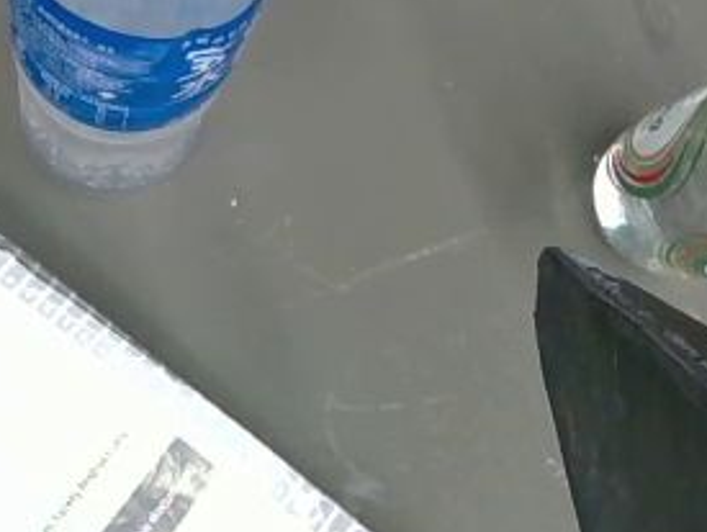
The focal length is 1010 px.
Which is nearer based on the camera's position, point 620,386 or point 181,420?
point 620,386

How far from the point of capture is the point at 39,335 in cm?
32.9

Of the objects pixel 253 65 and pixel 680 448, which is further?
pixel 253 65

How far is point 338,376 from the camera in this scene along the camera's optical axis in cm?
37.4

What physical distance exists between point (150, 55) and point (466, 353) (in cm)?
20.7

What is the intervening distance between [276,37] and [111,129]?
13.3 centimetres

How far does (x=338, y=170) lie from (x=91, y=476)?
0.14 meters

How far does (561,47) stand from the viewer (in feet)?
1.36

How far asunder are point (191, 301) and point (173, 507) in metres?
0.07

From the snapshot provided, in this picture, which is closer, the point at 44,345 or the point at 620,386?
the point at 620,386

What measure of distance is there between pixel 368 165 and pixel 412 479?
0.380ft

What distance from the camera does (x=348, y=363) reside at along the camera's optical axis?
14.78 inches

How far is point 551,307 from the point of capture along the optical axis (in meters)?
0.14

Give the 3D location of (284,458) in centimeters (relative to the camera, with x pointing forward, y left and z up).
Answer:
(36.5, 2.6, -6.7)

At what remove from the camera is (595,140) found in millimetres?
413

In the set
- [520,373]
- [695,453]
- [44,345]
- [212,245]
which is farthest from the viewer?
[520,373]

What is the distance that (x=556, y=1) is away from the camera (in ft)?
1.37

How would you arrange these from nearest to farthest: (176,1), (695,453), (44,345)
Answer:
1. (695,453)
2. (176,1)
3. (44,345)

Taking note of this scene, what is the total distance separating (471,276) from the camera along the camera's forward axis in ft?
1.29

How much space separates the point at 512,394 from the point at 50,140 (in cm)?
19.5

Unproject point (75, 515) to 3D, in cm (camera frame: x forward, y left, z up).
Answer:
(33.2, 9.1, -8.1)

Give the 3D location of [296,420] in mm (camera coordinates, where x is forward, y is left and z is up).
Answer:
(368, 21, -54)

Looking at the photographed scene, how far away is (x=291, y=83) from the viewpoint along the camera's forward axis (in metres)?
0.38
